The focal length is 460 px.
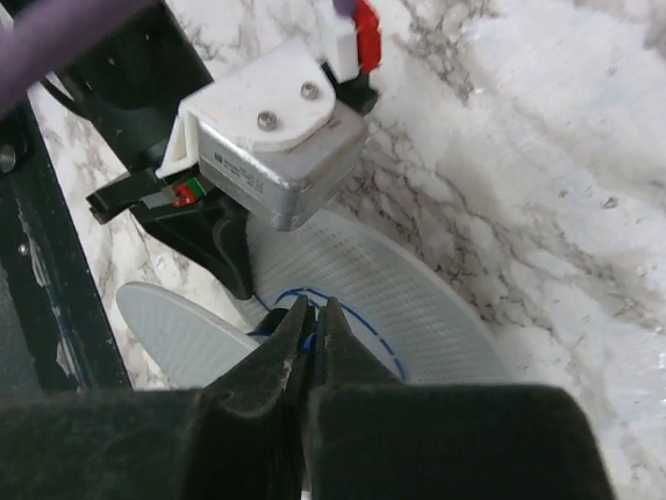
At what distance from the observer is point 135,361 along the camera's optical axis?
42.8cm

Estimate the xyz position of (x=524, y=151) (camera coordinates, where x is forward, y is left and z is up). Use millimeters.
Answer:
(276, -118, 60)

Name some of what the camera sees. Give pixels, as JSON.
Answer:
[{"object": "blue cable", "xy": [362, 319]}, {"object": "flange", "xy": [430, 301]}]

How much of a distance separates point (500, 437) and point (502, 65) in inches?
11.62

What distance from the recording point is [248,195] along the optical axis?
0.14 m

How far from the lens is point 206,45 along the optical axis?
1.253 ft

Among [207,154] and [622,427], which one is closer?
[207,154]

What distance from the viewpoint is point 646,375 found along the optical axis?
0.823 feet

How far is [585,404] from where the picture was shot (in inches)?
10.44

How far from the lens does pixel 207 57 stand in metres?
0.38

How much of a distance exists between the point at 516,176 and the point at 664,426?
163 mm

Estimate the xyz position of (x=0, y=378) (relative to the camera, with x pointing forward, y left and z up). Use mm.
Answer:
(521, 379, -146)

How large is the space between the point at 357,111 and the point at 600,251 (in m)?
0.19

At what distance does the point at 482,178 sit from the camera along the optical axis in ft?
0.94

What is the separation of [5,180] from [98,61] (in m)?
0.43

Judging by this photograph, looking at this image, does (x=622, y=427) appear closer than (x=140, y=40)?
No

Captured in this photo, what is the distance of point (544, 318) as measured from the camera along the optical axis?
274 mm

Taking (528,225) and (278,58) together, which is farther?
(528,225)
